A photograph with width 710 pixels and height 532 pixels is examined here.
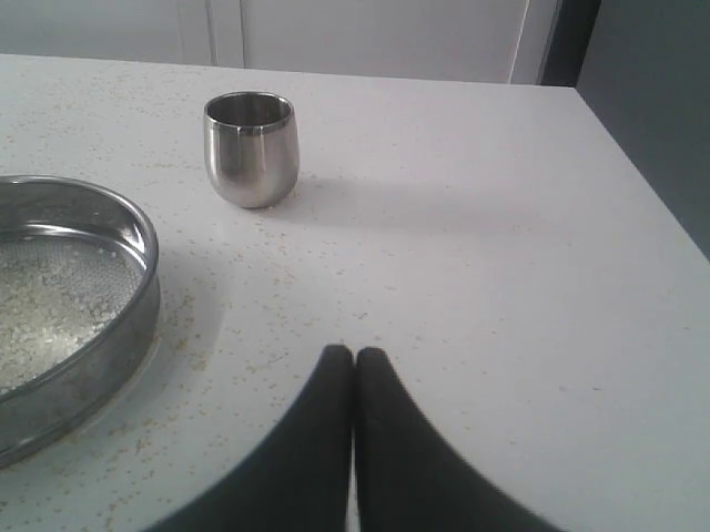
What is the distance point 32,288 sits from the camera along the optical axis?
36.1 cm

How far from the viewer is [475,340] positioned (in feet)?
1.133

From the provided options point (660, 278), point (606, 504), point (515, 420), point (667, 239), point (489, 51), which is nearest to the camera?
point (606, 504)

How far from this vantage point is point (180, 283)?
1.229 feet

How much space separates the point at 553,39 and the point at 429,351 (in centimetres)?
86.6

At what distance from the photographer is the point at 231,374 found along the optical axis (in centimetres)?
31.6

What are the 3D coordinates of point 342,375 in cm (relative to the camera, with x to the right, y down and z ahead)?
(-0.2, 2.5, 10.4)

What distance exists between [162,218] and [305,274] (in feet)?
0.435

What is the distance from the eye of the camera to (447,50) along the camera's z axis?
1038mm

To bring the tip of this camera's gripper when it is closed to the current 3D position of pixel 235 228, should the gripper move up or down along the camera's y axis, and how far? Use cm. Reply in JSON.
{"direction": "up", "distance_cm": 4.2}

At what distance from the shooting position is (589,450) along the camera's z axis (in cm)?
28.5

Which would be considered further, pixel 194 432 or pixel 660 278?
pixel 660 278

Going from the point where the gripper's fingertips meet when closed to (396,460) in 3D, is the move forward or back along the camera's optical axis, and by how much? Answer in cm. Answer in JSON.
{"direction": "back", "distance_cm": 4.3}

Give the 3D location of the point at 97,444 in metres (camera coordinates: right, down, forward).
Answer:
(-0.130, 0.103, 0.279)

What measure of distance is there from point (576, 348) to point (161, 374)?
24.9 cm

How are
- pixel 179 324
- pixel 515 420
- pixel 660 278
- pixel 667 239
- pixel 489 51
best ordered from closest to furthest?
1. pixel 515 420
2. pixel 179 324
3. pixel 660 278
4. pixel 667 239
5. pixel 489 51

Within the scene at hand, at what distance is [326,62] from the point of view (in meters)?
1.063

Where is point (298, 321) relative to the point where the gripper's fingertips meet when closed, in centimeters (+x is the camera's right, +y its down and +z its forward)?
(-3.5, 1.9, 23.1)

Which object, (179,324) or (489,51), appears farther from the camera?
(489,51)

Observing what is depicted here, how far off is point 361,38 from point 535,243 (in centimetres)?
72.7

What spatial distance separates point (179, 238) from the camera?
0.414m

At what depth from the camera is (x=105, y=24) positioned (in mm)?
1036

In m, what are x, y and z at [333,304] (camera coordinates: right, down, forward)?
(-0.014, 0.042, 0.365)

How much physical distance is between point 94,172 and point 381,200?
25.6 centimetres

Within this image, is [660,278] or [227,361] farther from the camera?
[660,278]

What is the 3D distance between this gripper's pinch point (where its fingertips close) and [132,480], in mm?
196

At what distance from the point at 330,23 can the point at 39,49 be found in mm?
567
